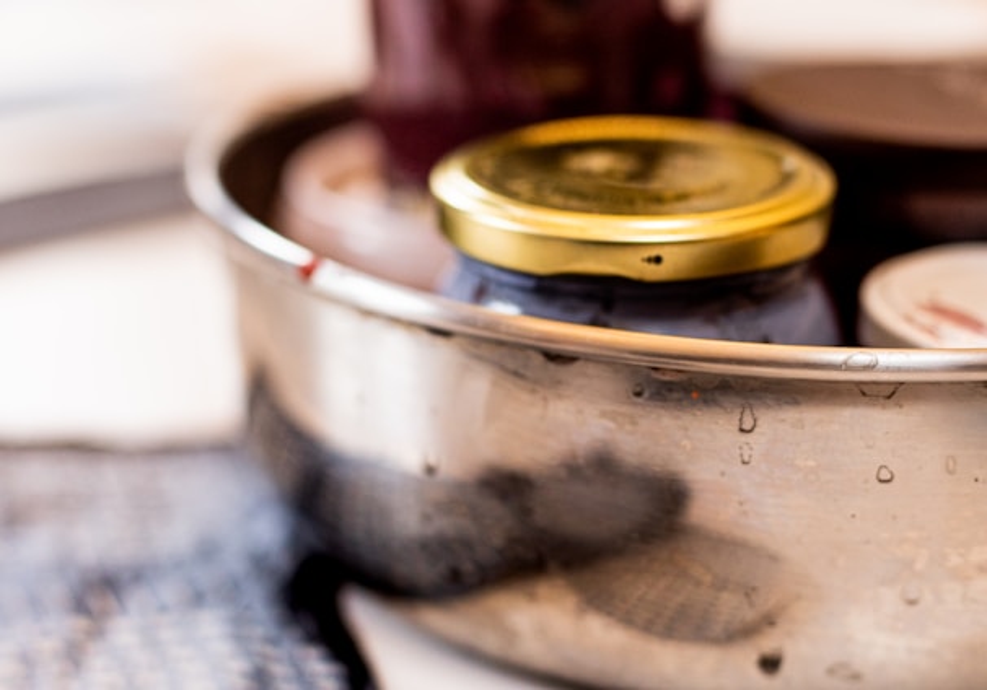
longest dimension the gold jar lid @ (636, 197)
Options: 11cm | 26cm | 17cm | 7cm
7cm
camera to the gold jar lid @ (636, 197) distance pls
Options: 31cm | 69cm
31cm
